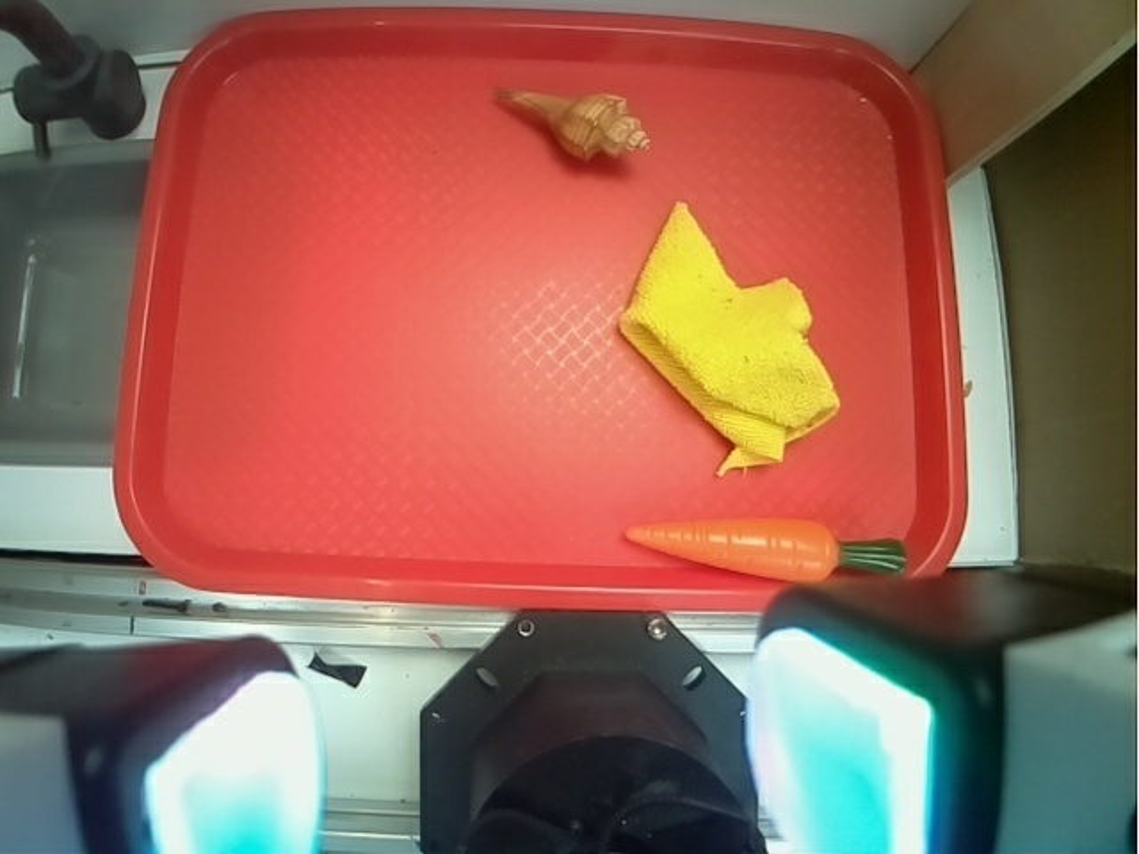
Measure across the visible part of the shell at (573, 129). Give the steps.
True size ≈ 2.7 cm
Edges: (573, 157), (574, 98)
Size in the image = √((574 − 573)² + (157 − 98)²) = 59 px
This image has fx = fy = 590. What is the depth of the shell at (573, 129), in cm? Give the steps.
Depth = focal length × true size ÷ size in the image = 590 × 2.7 ÷ 59 = 27.0 cm
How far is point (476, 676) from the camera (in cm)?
26.7
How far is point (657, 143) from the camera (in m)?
0.303
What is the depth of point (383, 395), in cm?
28.8
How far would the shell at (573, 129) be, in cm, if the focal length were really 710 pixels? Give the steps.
Depth = focal length × true size ÷ size in the image = 710 × 2.7 ÷ 59 = 32.5 cm
